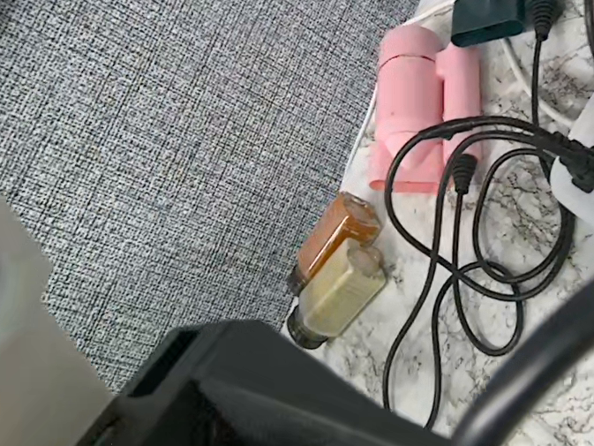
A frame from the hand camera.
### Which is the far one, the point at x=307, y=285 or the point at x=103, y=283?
The point at x=103, y=283

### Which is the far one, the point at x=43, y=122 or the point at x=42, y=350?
The point at x=43, y=122

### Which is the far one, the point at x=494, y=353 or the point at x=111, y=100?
The point at x=111, y=100

